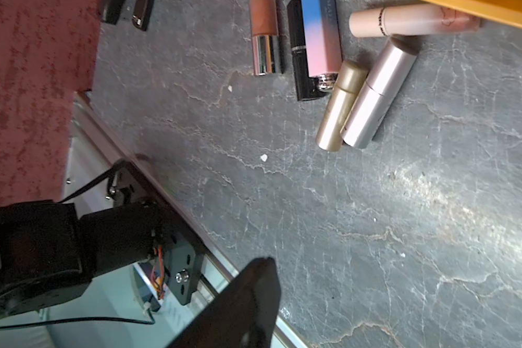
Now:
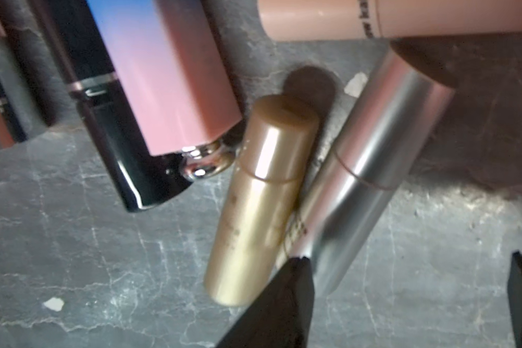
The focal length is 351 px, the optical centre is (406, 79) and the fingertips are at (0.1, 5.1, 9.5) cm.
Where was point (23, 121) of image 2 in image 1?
[276, 68]
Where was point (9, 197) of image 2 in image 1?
[262, 104]
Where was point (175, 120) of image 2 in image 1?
[319, 63]
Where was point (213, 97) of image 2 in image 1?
[332, 57]
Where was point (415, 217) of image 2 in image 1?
[403, 128]
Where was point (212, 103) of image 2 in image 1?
[331, 59]
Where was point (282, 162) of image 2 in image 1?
[351, 84]
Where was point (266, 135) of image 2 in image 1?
[346, 70]
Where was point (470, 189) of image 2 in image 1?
[427, 115]
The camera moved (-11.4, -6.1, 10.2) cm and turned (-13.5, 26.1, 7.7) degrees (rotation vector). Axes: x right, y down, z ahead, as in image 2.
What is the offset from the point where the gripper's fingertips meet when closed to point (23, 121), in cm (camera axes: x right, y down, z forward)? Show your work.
Match in image 1: (276, 68)
Lens distortion: small
Corrected for the turn = (276, 68) rotated by (13.5, -26.1, -7.7) degrees = (19, 1)
Disparity in y = 1 - 121 = -120 px
Pixels from centre = 1 - 79 = -78 px
Depth = (focal length * move down - pixels from centre * move ahead) / disparity = (351 * (-6.1) - (-78) * 10.2) / (-120) = (-2141.1 - (-795.6)) / (-120) = -1345.5 / (-120) = 11.2 cm
Right of the camera ≈ -12.3 cm
Down from the camera ≈ 1.2 cm
From the fingertips = (right, down, depth) - fingertips = (-12.3, 1.2, 11.2) - (0.1, 5.1, 9.5) = (-12.4, -3.9, 1.7) cm
Is that point where the fingertips would close? no
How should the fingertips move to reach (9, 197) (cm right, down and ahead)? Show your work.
Match in image 1: (262, 104)
Lens distortion: small
Corrected for the turn = (262, 104) rotated by (13.5, -26.1, -7.7) degrees = (10, 54)
Disparity in y = 54 - 197 = -143 px
Pixels from centre = 54 - 79 = -25 px
Depth = (focal length * move down - pixels from centre * move ahead) / disparity = (351 * (-6.1) - (-25) * 10.2) / (-143) = (-2141.1 - (-255)) / (-143) = -1886.1 / (-143) = 13.2 cm
Right of the camera ≈ -15.0 cm
Down from the camera ≈ 4.1 cm
From the fingertips = (right, down, depth) - fingertips = (-15.0, 4.1, 13.2) - (0.1, 5.1, 9.5) = (-15.1, -1.0, 3.7) cm
Is that point where the fingertips would close? no
